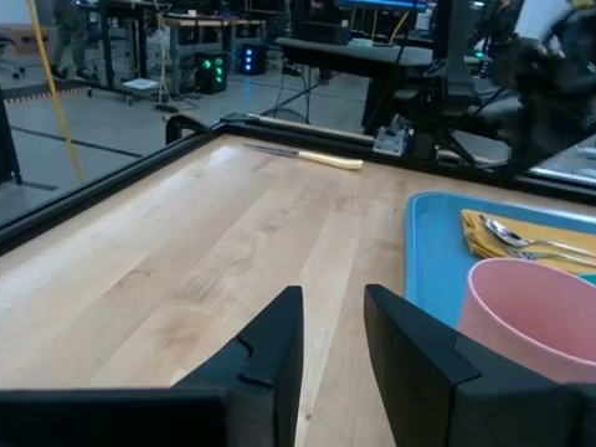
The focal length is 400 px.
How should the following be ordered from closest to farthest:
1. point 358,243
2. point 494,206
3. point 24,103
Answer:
point 358,243, point 494,206, point 24,103

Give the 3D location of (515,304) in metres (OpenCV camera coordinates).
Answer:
(0.129, 0.048, 0.237)

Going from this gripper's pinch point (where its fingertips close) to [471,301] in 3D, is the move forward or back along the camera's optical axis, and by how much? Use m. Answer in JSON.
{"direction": "forward", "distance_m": 0.094}

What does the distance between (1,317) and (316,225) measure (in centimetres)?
31.4

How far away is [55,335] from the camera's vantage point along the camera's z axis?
28.2cm

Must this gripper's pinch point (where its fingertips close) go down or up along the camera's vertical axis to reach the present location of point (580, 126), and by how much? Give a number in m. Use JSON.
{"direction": "up", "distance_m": 0.124}

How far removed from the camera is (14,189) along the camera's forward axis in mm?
2147

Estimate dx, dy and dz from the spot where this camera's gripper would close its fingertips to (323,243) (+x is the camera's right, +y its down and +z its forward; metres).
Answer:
(0.019, 0.003, 0.335)

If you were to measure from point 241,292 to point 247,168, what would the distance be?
0.303 metres

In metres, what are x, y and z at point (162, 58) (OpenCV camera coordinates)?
(-1.283, -1.553, 3.771)

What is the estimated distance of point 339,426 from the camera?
0.811 feet

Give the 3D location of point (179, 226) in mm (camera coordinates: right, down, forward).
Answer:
(-130, 3, 440)

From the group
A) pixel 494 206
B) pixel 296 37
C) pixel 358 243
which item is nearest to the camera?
pixel 358 243

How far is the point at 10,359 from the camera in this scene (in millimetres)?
261

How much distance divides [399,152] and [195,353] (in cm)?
55.6

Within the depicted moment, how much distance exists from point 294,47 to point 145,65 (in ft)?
10.896

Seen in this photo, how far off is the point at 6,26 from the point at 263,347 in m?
4.697

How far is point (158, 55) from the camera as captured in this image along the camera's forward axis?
400.9 centimetres

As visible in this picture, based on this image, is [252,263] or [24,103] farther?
[24,103]

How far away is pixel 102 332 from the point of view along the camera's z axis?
0.956 feet

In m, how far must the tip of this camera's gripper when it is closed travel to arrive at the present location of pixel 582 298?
0.185

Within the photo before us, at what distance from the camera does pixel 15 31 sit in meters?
3.599

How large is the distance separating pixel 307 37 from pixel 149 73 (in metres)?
3.342

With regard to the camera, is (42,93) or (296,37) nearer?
(296,37)

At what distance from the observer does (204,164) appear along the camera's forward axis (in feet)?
2.004

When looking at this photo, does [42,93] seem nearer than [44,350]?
No

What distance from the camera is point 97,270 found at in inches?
13.99
